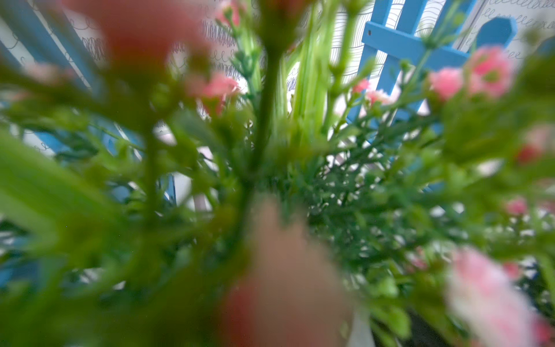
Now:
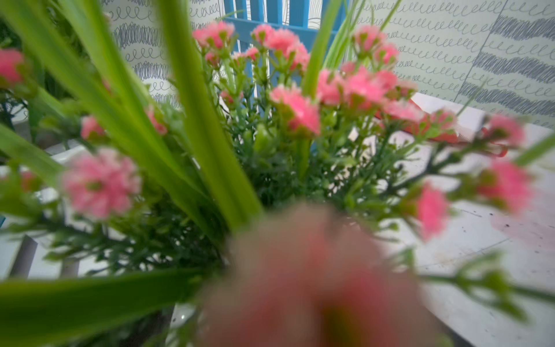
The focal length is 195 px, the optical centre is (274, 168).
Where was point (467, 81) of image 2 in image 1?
out of view
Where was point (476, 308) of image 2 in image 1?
out of view
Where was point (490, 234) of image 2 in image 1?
out of view
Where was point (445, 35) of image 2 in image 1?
out of view
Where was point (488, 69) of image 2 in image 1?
out of view
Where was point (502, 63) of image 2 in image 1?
out of view
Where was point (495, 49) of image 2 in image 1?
out of view
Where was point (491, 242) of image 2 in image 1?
out of view
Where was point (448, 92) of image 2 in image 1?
out of view
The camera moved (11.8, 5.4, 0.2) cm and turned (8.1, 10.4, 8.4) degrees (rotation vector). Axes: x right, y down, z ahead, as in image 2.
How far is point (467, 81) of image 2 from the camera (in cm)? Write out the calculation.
In image 1: out of view, so can't triangulate
Estimated depth ≈ 42.9 cm
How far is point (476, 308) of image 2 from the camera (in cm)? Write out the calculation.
In image 1: out of view, so can't triangulate
Estimated depth ≈ 13.6 cm
